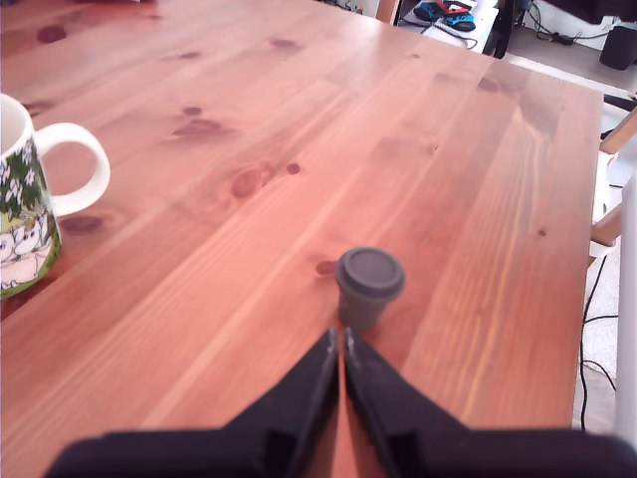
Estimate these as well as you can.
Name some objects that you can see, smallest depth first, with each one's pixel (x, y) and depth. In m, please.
- small gray cup: [368, 279]; 0.219 m
- white floral mug: [30, 237]; 0.223 m

